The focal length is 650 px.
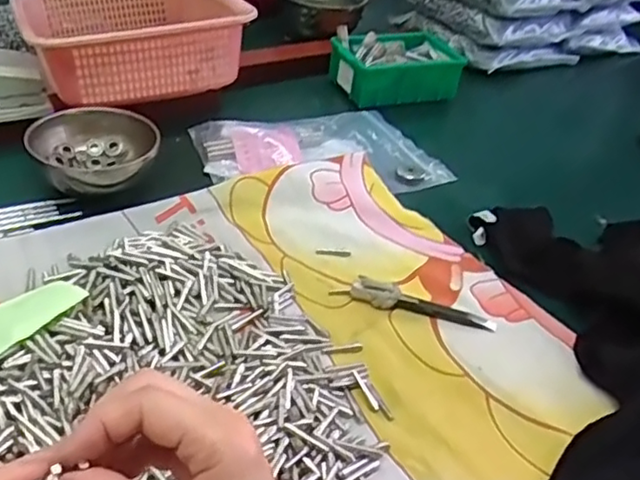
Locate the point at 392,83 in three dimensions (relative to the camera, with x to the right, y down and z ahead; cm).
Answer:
(8.3, -17.9, 74.9)

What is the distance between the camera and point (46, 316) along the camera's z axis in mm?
407

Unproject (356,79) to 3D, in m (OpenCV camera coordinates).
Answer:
(0.041, -0.185, 0.752)

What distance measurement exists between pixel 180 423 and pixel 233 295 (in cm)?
23.7

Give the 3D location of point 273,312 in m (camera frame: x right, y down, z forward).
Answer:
(-0.033, 0.052, 0.459)

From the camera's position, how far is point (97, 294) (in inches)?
17.12

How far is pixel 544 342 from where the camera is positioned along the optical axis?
481mm

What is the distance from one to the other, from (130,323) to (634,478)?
31.8 centimetres

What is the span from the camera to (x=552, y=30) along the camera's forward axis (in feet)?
2.956

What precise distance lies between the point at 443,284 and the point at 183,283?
0.664 ft

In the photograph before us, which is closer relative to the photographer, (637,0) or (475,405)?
(475,405)

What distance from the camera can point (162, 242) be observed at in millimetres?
499

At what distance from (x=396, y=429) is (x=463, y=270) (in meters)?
0.176

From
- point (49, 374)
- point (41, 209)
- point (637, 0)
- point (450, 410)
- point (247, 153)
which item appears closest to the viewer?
point (49, 374)

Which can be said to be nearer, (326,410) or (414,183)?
(326,410)

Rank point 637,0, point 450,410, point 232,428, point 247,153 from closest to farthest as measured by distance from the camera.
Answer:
point 232,428 < point 450,410 < point 247,153 < point 637,0

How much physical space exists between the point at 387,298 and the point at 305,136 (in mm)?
252

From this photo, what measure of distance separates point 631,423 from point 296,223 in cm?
29.1

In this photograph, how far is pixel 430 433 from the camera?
0.395 metres

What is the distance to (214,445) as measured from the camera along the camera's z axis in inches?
9.28

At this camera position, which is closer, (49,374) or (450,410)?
(49,374)

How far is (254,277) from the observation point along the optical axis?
48.9 centimetres

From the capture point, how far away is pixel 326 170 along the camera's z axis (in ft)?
1.981
